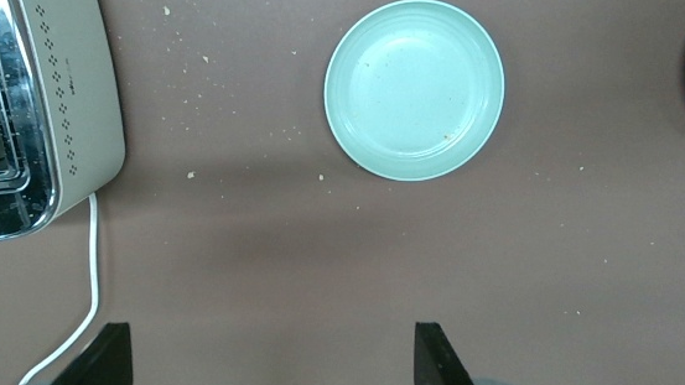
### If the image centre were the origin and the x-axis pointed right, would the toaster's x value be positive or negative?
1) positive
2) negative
2

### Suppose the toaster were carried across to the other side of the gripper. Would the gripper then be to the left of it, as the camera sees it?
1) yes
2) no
1

